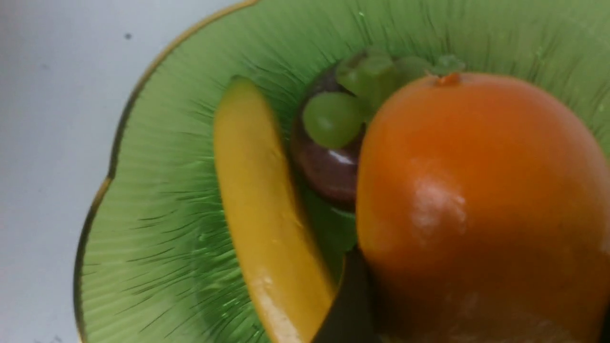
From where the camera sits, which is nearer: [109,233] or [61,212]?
[109,233]

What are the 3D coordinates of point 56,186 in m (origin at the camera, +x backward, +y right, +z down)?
(-0.219, -0.130, 0.003)

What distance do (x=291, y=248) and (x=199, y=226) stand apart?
59 millimetres

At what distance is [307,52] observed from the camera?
186mm

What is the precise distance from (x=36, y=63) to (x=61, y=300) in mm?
127

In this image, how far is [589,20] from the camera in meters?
0.16

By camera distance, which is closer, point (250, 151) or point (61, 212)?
point (250, 151)

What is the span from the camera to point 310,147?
161mm

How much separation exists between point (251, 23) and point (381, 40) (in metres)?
0.05

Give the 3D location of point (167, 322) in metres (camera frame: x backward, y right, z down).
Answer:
(-0.189, -0.064, 0.062)

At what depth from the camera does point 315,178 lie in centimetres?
16.6

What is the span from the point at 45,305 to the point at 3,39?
148 mm

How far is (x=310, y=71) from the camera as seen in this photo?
0.19 metres

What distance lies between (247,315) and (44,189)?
0.12 meters

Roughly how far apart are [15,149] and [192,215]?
10.7 cm

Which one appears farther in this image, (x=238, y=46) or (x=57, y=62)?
(x=57, y=62)

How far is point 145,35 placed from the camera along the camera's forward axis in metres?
0.23

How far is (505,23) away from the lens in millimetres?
170

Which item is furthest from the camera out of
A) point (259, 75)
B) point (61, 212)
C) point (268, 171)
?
point (61, 212)

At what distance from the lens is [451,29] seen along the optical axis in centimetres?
17.5

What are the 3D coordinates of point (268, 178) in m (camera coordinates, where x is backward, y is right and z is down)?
(-0.167, -0.018, 0.000)

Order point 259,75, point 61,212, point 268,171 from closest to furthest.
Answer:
point 268,171 → point 259,75 → point 61,212

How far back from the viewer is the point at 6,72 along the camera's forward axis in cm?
23.5
